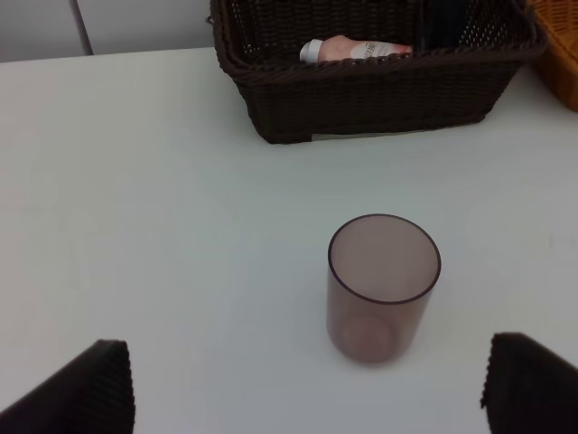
The camera is separated from the point at x=385, y=187 by twenty inches.
The distance between the lens and the point at x=131, y=57 is twenty-five inches.
The distance between the lens and the point at x=242, y=18 is twenty-three inches.
In camera coordinates, the point at x=545, y=321 has a depth of sixteen inches.
